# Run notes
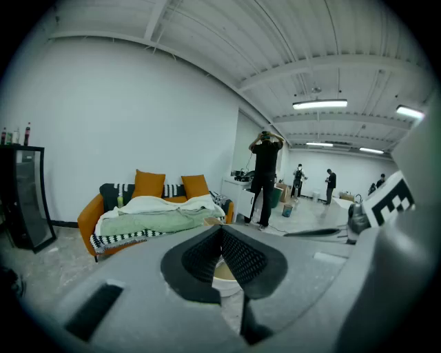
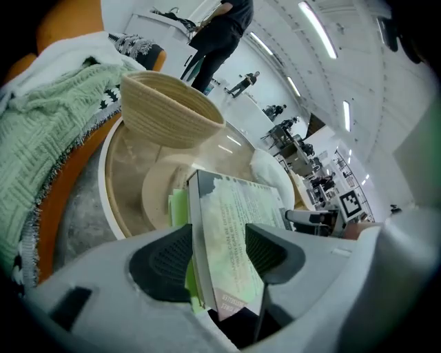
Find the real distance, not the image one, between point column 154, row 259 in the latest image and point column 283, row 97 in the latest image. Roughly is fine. approx. 7.6 m
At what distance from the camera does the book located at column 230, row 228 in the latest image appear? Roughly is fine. approx. 0.1 m
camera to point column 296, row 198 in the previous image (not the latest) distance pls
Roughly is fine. approx. 4.4 m
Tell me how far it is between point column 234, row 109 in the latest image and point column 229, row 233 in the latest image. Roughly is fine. approx. 3.9 m
